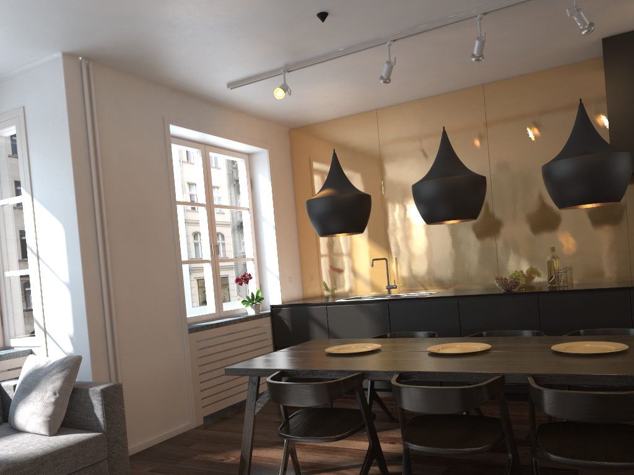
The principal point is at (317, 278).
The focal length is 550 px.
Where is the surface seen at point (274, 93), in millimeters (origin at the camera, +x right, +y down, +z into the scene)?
(-317, -1388, 4091)

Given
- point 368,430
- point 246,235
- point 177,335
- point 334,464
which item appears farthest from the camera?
point 246,235

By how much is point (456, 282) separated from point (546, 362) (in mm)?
2742

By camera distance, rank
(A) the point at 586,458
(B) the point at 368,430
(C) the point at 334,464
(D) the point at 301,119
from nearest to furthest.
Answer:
(A) the point at 586,458 → (B) the point at 368,430 → (C) the point at 334,464 → (D) the point at 301,119

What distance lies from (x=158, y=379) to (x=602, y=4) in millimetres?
4073

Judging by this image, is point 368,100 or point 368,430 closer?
point 368,430

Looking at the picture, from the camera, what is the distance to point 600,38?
4.20 m

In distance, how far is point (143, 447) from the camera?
158 inches

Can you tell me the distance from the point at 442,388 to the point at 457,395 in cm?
7

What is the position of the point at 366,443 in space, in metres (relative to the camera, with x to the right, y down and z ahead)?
(0.34, 1.12, 3.72)

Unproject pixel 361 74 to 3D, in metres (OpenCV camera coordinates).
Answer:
(0.37, -1.70, 4.54)

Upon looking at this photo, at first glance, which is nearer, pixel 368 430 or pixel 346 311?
pixel 368 430

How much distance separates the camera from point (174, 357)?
171 inches

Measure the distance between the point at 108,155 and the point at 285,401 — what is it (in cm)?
234

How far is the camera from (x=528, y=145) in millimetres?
4917

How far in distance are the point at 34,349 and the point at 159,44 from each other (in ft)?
7.62

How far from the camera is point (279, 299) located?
5741mm

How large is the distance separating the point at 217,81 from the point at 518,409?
3.51m

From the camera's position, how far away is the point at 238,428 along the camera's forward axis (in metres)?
4.34

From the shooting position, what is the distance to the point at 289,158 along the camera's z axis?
609cm

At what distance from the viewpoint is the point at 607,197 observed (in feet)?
8.55

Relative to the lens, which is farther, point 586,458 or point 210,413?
point 210,413

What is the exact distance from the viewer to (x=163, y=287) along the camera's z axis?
430 centimetres
